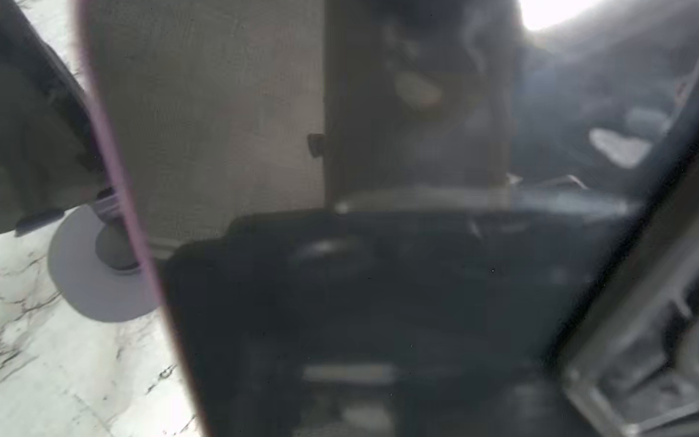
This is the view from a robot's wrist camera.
Work out how far the spot at pixel (365,426) is from the camera's viewpoint.
67 millimetres.

How far is it from the spot at pixel (12,391) over to the spot at pixel (441,20)?
346 millimetres.

How far is the spot at pixel (71,273) away from the spot at pixel (80,175)?
81 millimetres.

Which is closer to the camera if you compare the spot at pixel (71,273) and the spot at pixel (441,20)?
The spot at pixel (441,20).

Say how far the spot at pixel (164,374) is from the spot at pixel (365,426).
276 millimetres.

